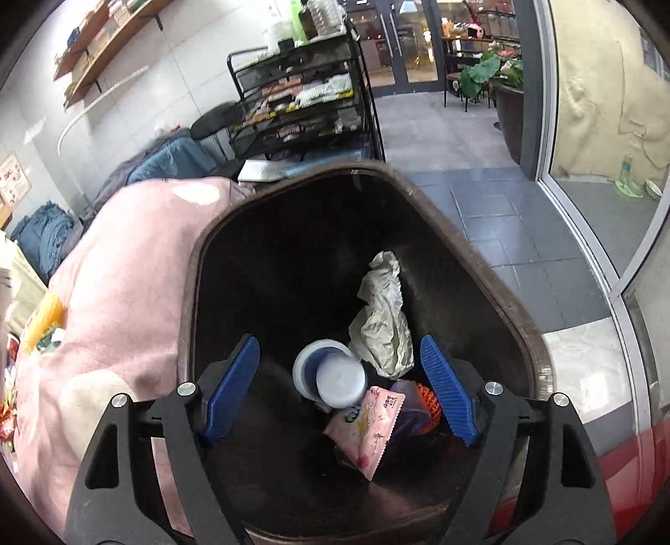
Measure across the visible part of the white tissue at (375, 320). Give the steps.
Physical size: about 14.9 cm
Edges: (368, 272), (385, 377)
Size in pixels = sqrt((385 - 368)^2 + (377 - 272)^2) = 106 px
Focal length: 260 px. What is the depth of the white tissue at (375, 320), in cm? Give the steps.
Depth = focal length * physical size / size in pixels = 260 * 14.9 / 106 = 36.5 cm
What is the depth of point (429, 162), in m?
1.630
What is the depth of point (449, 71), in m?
2.584
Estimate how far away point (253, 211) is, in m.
0.260
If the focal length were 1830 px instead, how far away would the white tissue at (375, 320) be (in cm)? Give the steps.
Depth = focal length * physical size / size in pixels = 1830 * 14.9 / 106 = 257.2 cm
